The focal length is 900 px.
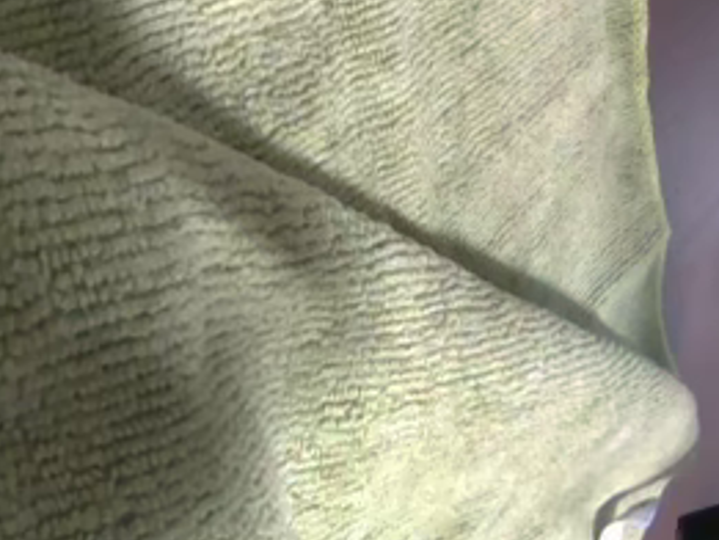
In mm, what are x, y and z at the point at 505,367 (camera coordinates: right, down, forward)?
(26, 18, 166)

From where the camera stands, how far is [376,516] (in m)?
0.15

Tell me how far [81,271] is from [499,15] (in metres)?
0.16

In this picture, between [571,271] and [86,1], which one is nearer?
[86,1]

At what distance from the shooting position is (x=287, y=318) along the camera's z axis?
11.1cm

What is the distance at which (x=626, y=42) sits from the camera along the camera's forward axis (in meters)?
0.28

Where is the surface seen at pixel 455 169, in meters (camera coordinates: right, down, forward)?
(0.020, -0.021, 0.197)

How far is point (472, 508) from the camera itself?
191mm

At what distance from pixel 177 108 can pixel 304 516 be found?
0.06 meters

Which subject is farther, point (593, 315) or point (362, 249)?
point (593, 315)

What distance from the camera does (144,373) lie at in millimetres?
85

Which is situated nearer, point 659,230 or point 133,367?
point 133,367

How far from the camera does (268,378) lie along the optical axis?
108 millimetres

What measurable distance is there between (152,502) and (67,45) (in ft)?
0.19

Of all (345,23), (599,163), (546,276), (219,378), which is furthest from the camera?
(599,163)

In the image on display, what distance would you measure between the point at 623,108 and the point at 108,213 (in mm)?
232

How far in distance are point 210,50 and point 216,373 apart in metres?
0.06

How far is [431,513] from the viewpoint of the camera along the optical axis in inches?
6.67

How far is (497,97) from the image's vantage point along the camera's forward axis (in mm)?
212

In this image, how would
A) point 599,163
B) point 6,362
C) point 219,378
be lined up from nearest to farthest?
point 6,362 → point 219,378 → point 599,163

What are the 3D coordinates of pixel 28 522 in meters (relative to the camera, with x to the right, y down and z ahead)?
(-0.028, 0.021, 0.073)

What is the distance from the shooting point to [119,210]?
82mm
